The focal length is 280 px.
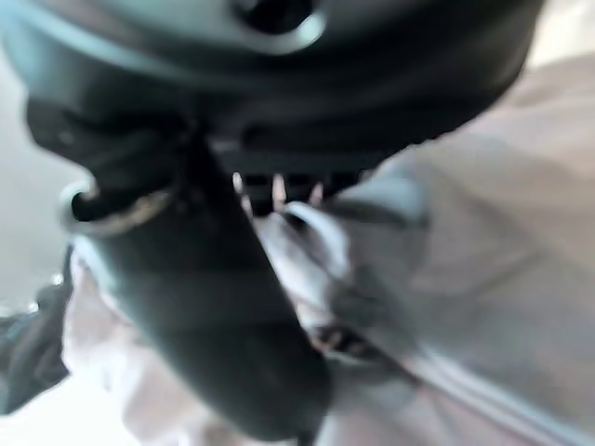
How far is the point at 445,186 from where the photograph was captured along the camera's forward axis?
110mm

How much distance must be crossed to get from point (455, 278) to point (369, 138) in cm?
5.9

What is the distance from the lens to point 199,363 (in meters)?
0.065

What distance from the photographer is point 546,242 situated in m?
0.096

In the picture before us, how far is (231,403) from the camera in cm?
6.9

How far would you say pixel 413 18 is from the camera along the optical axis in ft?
0.139

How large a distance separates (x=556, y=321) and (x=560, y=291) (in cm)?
1.0

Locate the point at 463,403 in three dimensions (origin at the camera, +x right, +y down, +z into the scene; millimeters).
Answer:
(50, 51, 83)

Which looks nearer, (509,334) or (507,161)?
(509,334)

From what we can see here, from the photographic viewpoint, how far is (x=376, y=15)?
0.138 ft

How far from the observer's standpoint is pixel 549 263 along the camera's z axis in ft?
0.299

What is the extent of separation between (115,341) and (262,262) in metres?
0.112

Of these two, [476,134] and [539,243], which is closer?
[539,243]

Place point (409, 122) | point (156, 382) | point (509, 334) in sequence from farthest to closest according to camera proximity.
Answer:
point (156, 382) > point (509, 334) > point (409, 122)

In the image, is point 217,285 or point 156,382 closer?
point 217,285

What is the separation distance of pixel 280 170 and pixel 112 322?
0.415 feet

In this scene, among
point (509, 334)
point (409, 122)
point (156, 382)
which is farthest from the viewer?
point (156, 382)

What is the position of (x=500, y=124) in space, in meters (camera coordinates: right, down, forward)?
(0.101, -0.053, 0.138)

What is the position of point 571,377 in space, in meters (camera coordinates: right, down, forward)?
(0.076, 0.040, 0.076)

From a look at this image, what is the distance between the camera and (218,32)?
0.144 feet

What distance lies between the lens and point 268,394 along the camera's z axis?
70 millimetres

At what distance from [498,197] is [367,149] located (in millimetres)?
78

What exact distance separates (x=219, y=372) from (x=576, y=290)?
0.354ft
